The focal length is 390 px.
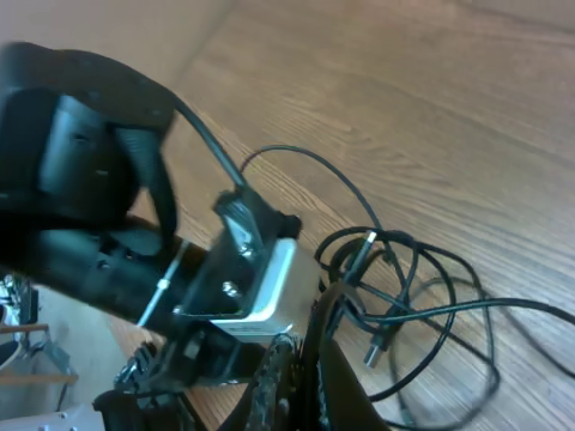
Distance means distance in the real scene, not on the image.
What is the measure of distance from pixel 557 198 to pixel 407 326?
0.234 m

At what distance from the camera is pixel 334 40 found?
697 mm

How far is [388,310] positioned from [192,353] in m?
0.339

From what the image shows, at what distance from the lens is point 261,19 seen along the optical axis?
821mm

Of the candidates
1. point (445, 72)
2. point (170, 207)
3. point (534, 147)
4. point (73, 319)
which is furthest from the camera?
point (73, 319)

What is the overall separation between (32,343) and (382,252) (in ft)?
7.717

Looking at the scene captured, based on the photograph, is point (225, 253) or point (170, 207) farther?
point (170, 207)

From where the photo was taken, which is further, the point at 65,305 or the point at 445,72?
the point at 65,305

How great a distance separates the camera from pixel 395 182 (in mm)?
544

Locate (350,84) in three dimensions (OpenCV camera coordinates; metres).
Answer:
(0.106, -0.220, 0.643)

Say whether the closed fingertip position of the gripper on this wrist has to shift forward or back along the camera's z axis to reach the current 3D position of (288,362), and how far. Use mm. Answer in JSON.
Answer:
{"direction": "back", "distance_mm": 18}

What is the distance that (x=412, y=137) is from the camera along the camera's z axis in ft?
1.815

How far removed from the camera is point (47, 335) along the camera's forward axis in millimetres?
2195

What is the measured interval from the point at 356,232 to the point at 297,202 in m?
0.116

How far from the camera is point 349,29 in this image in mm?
686

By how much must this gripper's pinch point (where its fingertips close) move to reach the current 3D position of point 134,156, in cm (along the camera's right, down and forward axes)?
(-7.4, -6.0, 8.1)

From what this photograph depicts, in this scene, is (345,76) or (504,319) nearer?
(504,319)

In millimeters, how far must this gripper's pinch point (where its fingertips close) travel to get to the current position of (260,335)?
87

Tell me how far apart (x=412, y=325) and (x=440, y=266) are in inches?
3.17

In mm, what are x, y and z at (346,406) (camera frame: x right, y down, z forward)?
(9, 30, 61)

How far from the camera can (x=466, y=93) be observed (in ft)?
1.743

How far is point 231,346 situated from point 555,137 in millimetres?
464

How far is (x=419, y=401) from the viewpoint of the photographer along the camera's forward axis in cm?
43.9

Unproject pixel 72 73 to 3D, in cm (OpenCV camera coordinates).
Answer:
(-9.0, -6.0, 16.9)

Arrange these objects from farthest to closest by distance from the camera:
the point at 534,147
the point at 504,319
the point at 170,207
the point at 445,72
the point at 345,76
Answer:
the point at 345,76, the point at 445,72, the point at 534,147, the point at 504,319, the point at 170,207

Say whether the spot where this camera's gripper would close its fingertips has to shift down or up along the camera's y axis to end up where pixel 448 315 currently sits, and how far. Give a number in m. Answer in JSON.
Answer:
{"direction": "down", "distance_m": 0.085}

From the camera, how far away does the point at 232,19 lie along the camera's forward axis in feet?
2.870
